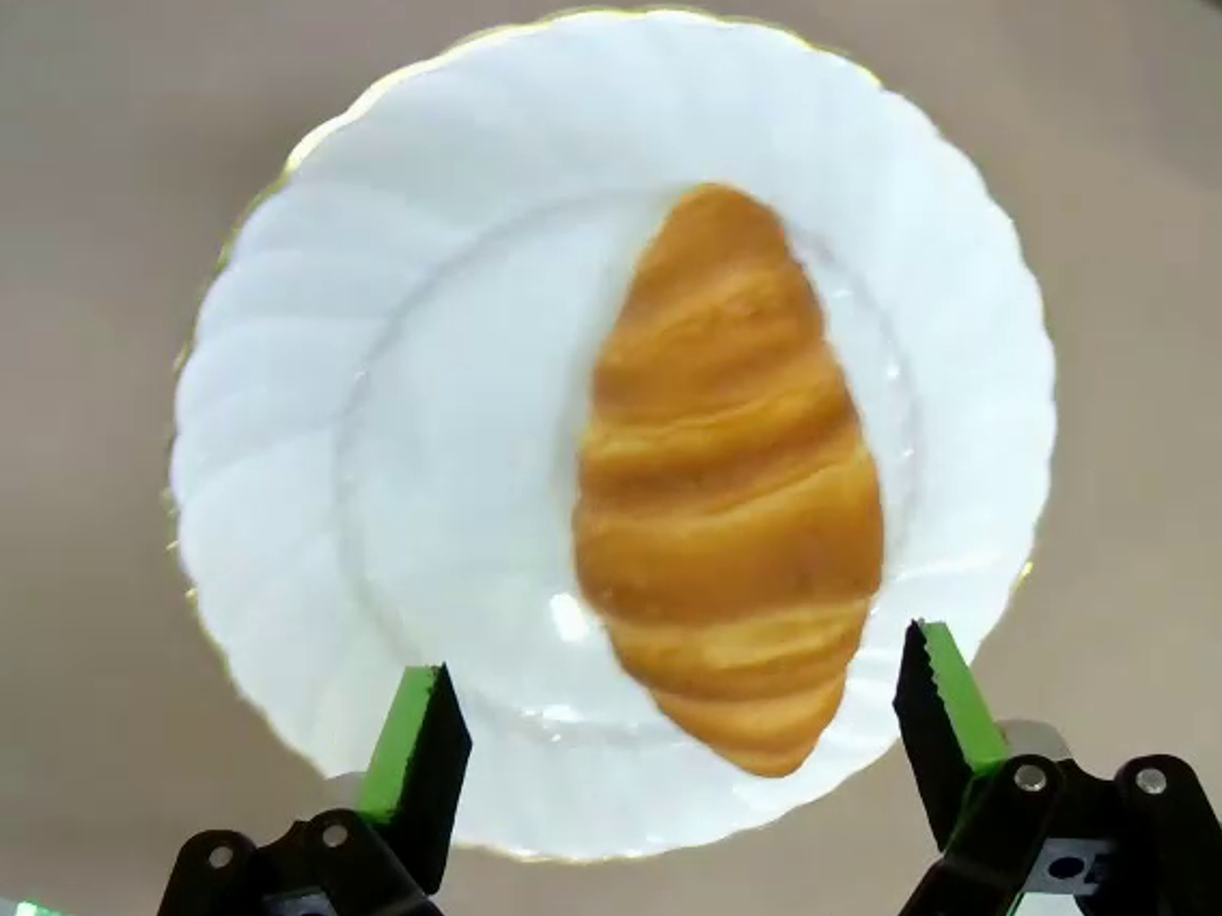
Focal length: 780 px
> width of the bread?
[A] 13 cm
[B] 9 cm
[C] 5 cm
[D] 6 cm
[D]
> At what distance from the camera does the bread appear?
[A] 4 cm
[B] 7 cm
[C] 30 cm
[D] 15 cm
[D]
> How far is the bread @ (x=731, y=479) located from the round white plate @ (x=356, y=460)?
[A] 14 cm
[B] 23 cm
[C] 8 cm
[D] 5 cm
[C]
